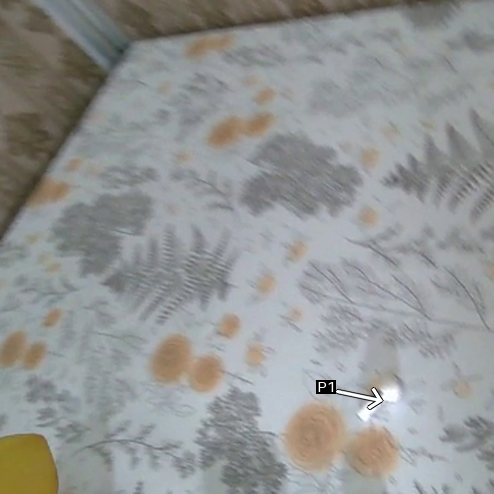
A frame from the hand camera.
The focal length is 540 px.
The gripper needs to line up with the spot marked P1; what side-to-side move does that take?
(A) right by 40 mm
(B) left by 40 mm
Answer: A
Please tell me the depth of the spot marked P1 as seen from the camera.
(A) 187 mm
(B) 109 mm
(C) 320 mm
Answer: C
